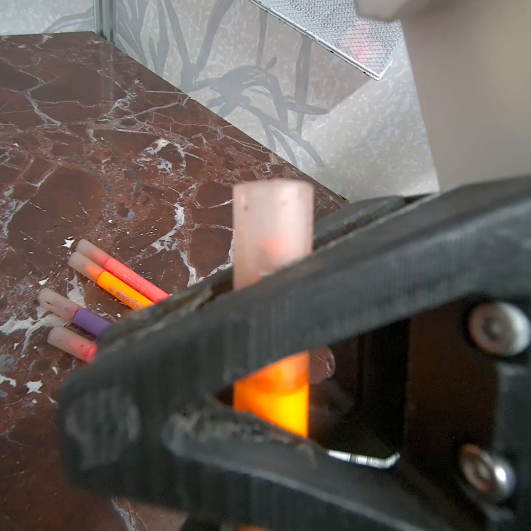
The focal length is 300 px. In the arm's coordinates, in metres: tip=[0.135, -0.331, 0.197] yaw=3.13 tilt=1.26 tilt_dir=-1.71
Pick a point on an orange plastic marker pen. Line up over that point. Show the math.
Orange plastic marker pen: at (127, 295)
Going straight down, the gripper lands at: (177, 515)
Error right in the image ≈ -0.082 m
Error up in the image ≈ 0.156 m
Image right, in the arm's axes = (cos(yaw), sin(yaw)) = (cos(3.13), sin(3.13)) = (-1.000, 0.012)
Image up, in the arm's axes = (-sin(yaw), cos(yaw)) = (-0.012, -1.000)
Move = error right × image right + error up × image up = -0.082 × (-1.000, 0.012) + 0.156 × (-0.012, -1.000) = (0.080, -0.157) m
Goal = tip + move = (0.135, -0.331) + (0.080, -0.157) = (0.215, -0.488) m
Distance to move = √(0.080² + (-0.157)²) = 0.176 m
Lined up before moving (within 0.02 m)? 0.176 ≥ 0.02, so no
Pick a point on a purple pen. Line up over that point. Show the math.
Purple pen: at (59, 305)
Going straight down, the gripper lands at: (177, 515)
Error right in the image ≈ -0.133 m
Error up in the image ≈ 0.133 m
Image right, in the arm's axes = (cos(yaw), sin(yaw)) = (cos(3.13), sin(3.13)) = (-1.000, 0.012)
Image up, in the arm's axes = (-sin(yaw), cos(yaw)) = (-0.012, -1.000)
Move = error right × image right + error up × image up = -0.133 × (-1.000, 0.012) + 0.133 × (-0.012, -1.000) = (0.131, -0.135) m
Goal = tip + move = (0.135, -0.331) + (0.131, -0.135) = (0.266, -0.466) m
Distance to move = √(0.131² + (-0.135)²) = 0.188 m
Lined up before moving (within 0.02 m)? 0.188 ≥ 0.02, so no
